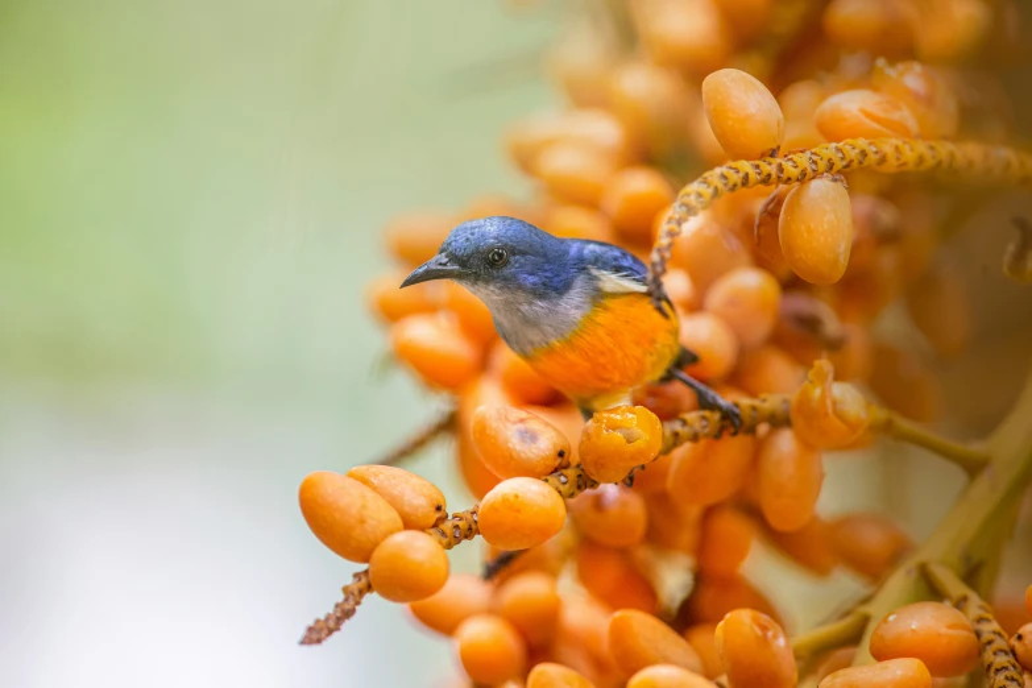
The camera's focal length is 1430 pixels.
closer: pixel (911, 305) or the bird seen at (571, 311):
bird seen at (571, 311)
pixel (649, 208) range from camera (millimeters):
329
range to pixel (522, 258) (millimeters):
281
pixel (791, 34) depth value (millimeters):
345
